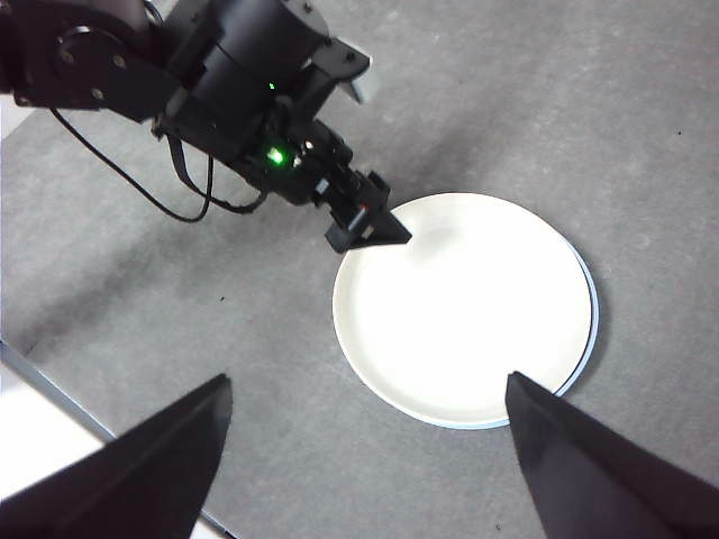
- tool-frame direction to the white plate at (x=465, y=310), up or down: down
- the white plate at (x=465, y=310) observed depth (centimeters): 43.3
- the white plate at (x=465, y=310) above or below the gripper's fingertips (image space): above
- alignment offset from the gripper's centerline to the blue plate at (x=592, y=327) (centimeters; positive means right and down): [+17.3, +11.3]
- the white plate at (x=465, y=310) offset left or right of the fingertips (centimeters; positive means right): +8.3
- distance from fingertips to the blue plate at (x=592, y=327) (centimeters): 32.1
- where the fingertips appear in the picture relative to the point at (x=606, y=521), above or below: above
